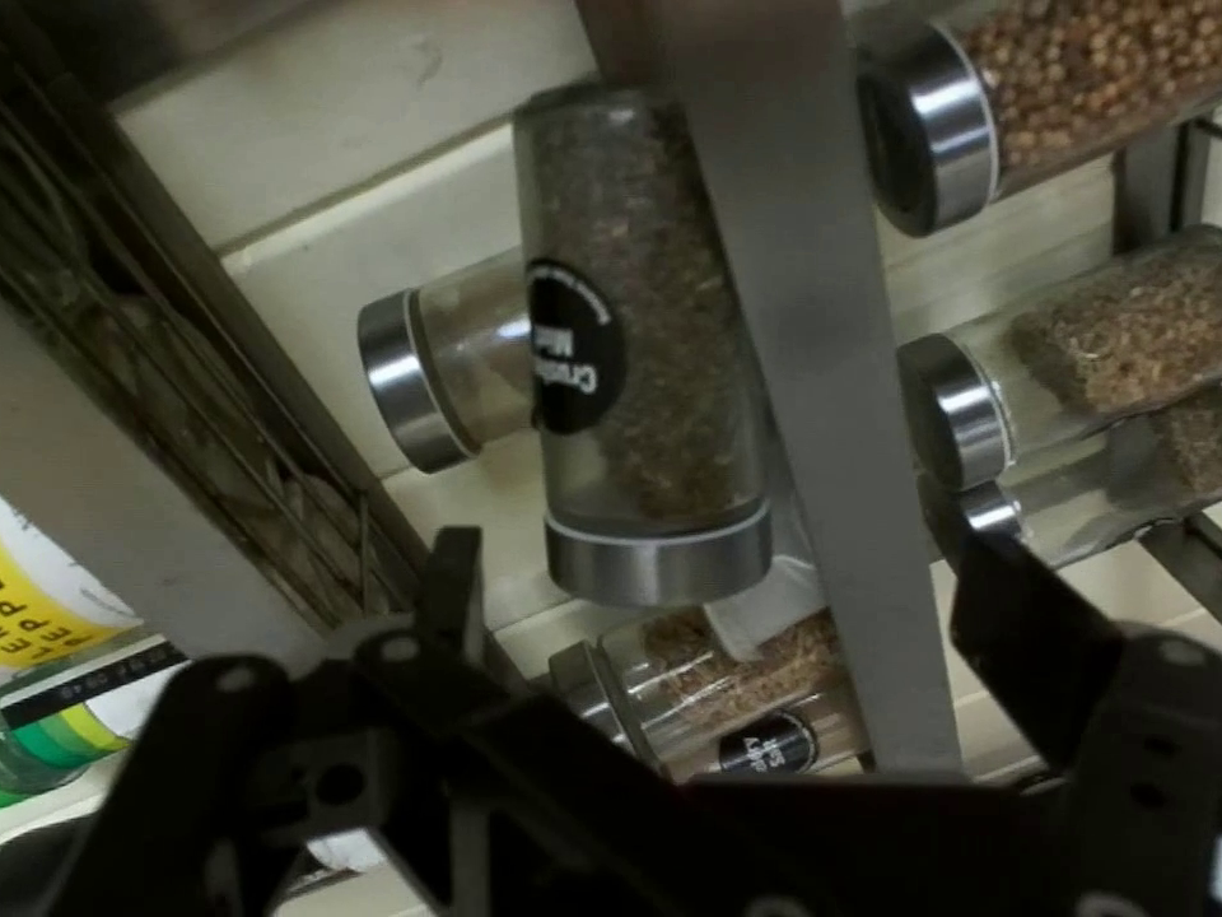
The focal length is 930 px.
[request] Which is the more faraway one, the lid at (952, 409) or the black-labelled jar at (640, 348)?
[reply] lid
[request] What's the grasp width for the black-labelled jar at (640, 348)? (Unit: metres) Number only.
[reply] 0.037
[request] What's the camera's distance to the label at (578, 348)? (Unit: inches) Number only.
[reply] 6.3
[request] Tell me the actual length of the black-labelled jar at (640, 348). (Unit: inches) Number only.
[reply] 3.5
